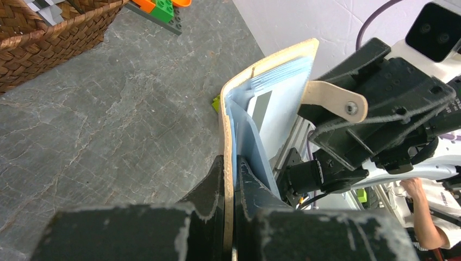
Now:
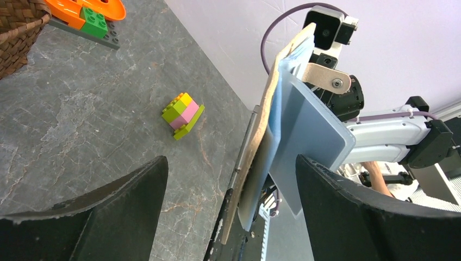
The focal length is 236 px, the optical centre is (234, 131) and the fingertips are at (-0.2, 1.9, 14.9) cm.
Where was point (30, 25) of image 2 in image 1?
[112, 5]
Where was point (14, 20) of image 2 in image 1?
[98, 0]
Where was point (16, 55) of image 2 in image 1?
[96, 32]
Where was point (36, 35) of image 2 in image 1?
[115, 14]
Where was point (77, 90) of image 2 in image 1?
[140, 70]
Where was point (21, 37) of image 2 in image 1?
[103, 16]
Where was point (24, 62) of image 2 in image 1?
[101, 40]
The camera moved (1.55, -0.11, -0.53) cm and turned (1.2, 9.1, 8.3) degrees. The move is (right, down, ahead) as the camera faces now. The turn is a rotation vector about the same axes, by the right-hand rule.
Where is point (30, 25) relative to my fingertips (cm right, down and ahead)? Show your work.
In image 1: (112, 5)
Lens distortion: small, but the shift is too small to rely on once the turn is undone
Depth by eye ≈ 20.3 cm
Right of the camera ≈ -17.8 cm
Down from the camera ≈ -9.2 cm
Offset = (right, down, depth) − fingertips = (-17.8, -9.2, 20.3) − (-0.2, 1.9, 14.9) = (-17.6, -11.1, 5.4) cm
Between the fingers? no
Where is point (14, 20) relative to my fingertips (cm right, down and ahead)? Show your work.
In image 1: (98, 0)
Lens distortion: small, but the shift is too small to rely on once the turn is undone
Depth by eye ≈ 23.6 cm
Right of the camera = (x − centre x) × depth / focal length = (14 − 234) × 23.6 / 236 = -22.0 cm
Down from the camera = (y − centre y) × depth / focal length = (20 − 131) × 23.6 / 236 = -11.1 cm
Offset = (right, down, depth) − fingertips = (-22.0, -11.1, 23.6) − (-0.2, 1.9, 14.9) = (-21.8, -13.0, 8.7) cm
Between the fingers? no
